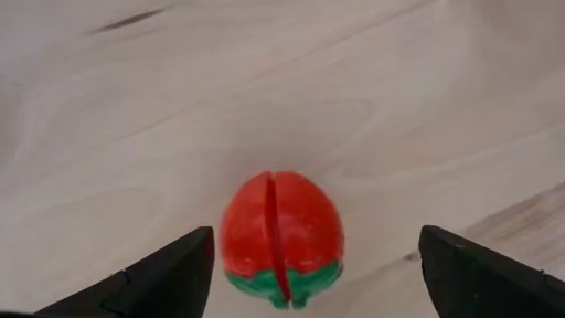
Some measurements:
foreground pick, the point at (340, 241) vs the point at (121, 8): the point at (340, 241)
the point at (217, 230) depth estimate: 14.7 centimeters
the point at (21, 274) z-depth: 14.3 centimeters
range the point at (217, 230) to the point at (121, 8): 10.0 centimeters
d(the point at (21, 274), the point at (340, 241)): 13.2 centimeters
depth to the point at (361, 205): 15.1 centimeters
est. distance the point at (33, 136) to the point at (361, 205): 13.9 centimeters
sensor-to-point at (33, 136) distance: 14.5 centimeters
